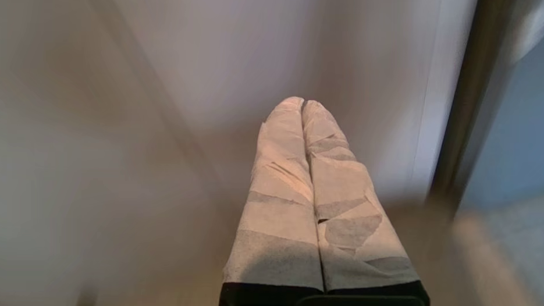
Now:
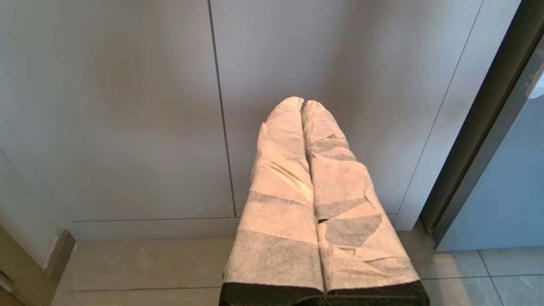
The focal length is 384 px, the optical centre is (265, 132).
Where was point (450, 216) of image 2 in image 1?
[462, 182]
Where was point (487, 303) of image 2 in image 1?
[518, 260]
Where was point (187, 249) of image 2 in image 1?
[203, 272]
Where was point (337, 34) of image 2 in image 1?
[289, 40]
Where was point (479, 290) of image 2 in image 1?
[507, 247]
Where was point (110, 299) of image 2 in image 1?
out of view
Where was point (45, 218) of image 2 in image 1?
[52, 281]
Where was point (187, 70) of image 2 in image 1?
[139, 117]
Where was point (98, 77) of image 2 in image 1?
[48, 148]
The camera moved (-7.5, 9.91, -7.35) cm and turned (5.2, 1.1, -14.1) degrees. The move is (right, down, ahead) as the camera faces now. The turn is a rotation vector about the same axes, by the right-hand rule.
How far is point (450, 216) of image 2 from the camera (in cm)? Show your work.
In image 1: (462, 182)
Lens distortion: small
With the camera's turn undone = (462, 182) rotated by (-5.2, -1.1, 14.1) degrees = (434, 264)
Shift in y = 264 − 216 = 48 px
Pixels from centre = 264 − 132 = 132 px
Depth = (focal length × move down − pixels from centre × move ahead) ÷ shift = (384 × 9.91 − 132 × (-7.35)) ÷ 48 = (3805.44 − (-970.2)) ÷ 48 = 4775.64 ÷ 48 = 99.5 cm
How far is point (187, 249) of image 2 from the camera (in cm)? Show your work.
In image 1: (203, 272)
Lens distortion: small
With the camera's turn undone = (203, 272) rotated by (-5.2, -1.1, 14.1) degrees = (155, 292)
Shift in y = 292 − 249 = 43 px
Pixels from centre = 292 − 132 = 160 px
Depth = (focal length × move down − pixels from centre × move ahead) ÷ shift = (384 × 9.91 − 160 × (-7.35)) ÷ 43 = (3805.44 − (-1176)) ÷ 43 = 4981.44 ÷ 43 = 115.8 cm
